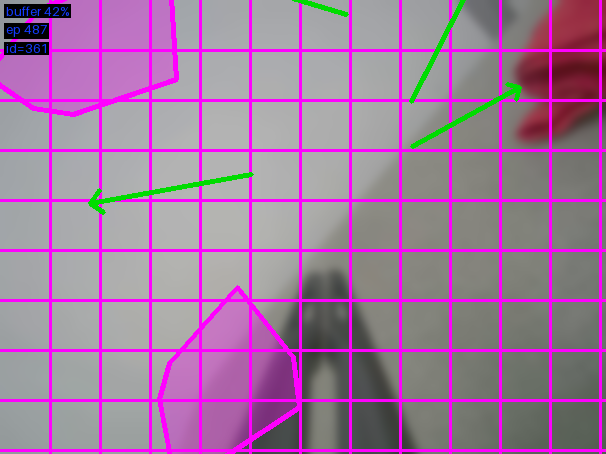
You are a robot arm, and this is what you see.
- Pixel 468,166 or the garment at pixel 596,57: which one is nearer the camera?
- It's the garment at pixel 596,57.
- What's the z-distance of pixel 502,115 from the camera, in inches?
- 10.2 inches, roughly.
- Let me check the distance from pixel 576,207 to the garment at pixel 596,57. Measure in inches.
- Just about 3.2 inches.
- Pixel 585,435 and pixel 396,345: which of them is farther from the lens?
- Pixel 396,345 is further.
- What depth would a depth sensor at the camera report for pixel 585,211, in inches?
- Roughly 6.3 inches.
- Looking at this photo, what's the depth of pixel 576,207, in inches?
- Maybe 6.5 inches.
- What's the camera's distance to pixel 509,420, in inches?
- Depth: 5.9 inches.
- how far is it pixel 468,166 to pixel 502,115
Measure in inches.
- About 2.1 inches apart.
